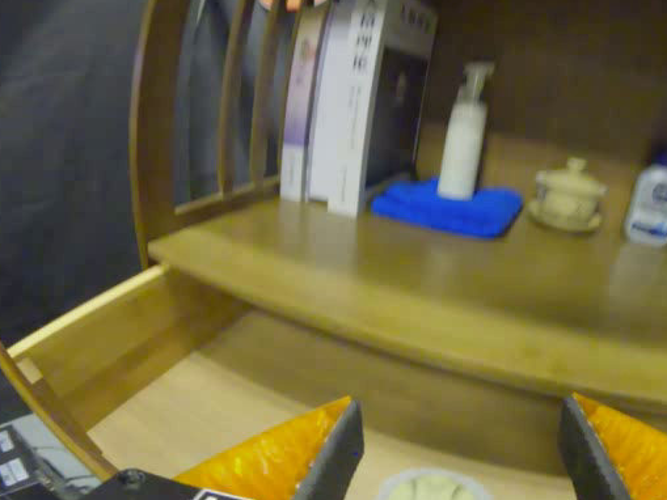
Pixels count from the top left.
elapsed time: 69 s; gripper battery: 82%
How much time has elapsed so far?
69 seconds have elapsed so far.

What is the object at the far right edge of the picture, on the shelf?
It is a white bottle with a dark blue cap, partly cut off by the edge of the picture.

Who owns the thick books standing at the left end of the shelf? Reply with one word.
Unknown

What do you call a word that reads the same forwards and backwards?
A word that reads the same in both directions is called a palindrome.

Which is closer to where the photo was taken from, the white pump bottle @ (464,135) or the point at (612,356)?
point at (612,356)

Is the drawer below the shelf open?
Yes, it's open.

